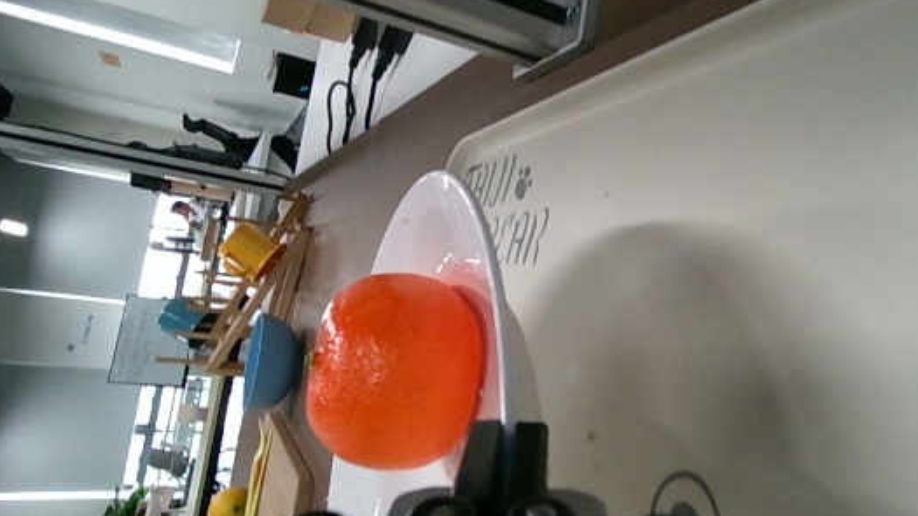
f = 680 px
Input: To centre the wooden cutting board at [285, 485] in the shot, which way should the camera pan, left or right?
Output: left
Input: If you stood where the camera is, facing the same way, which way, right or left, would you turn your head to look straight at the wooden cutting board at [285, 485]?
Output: left
